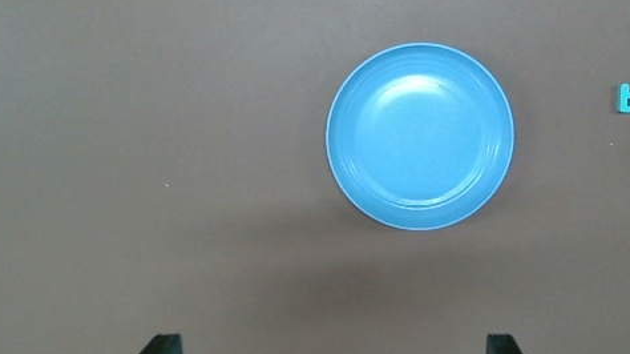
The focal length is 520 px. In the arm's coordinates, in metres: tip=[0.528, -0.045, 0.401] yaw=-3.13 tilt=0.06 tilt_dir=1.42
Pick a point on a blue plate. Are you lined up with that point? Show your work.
Blue plate: pixel (420, 135)
Spot straight below the gripper: (362, 155)
Gap right in the picture ≈ 0.063 m
Gap up in the picture ≈ 0.019 m
Picture right, in the arm's axes = (cos(yaw), sin(yaw)) = (cos(-3.13), sin(-3.13)) = (-1.000, -0.012)
Picture up, in the arm's axes = (-sin(yaw), cos(yaw)) = (0.012, -1.000)
Move = gap right · picture right + gap up · picture up = 0.063 · (-1.000, -0.012) + 0.019 · (0.012, -1.000) = (-0.063, -0.020) m
New position = tip + move = (0.528, -0.045) + (-0.063, -0.020) = (0.465, -0.065) m
Length of the move = √((-0.063)² + (-0.020)²) = 0.066 m
Lined up (within 0.02 m)? 0.066 ≥ 0.02, so no
